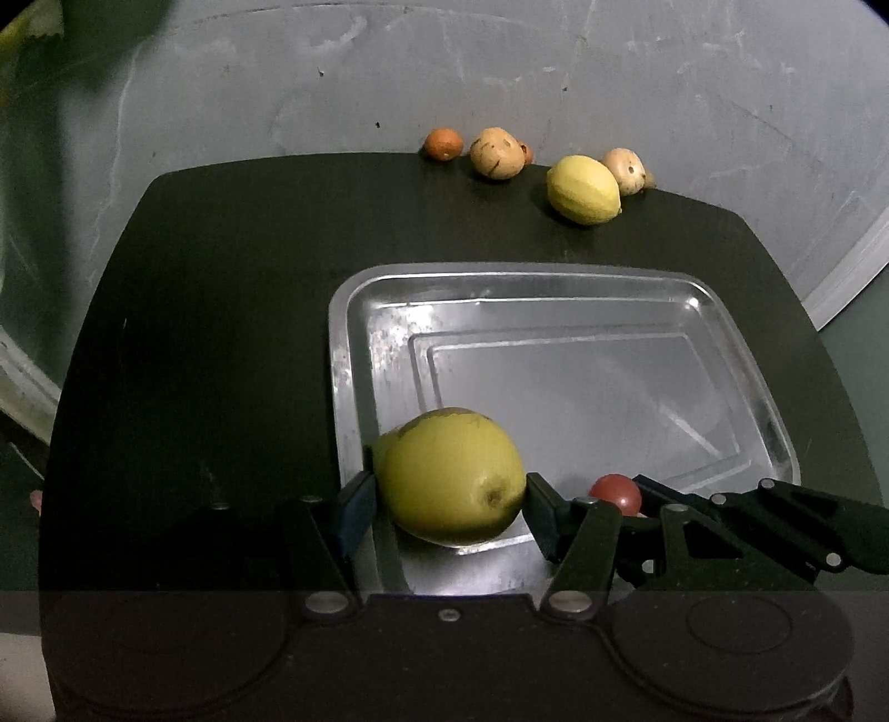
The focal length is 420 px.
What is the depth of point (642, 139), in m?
0.351
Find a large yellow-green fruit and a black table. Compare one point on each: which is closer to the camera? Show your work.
Large yellow-green fruit: pixel (453, 475), depth: about 12.6 cm
Black table: pixel (221, 277), depth: about 21.9 cm
Depths: 12.6 < 21.9
Answer: large yellow-green fruit
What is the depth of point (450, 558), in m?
0.175
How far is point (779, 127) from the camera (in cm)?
33.0
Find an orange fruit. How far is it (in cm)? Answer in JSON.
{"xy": [442, 144], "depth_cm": 30.5}
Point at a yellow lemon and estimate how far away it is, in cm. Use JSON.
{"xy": [583, 189], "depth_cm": 28.4}
